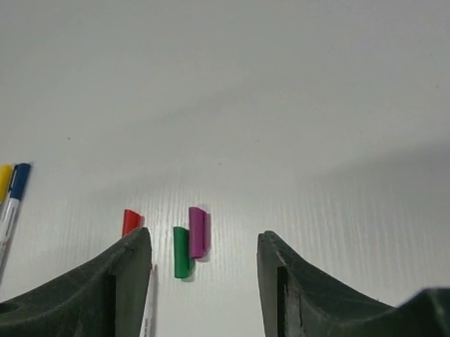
Looking through the camera, the blue cap at pixel (x=22, y=170) is about 42.5 centimeters away.
The side offset from the fingertips to the blue cap at pixel (x=22, y=170) works out to 21.2 centimeters left.
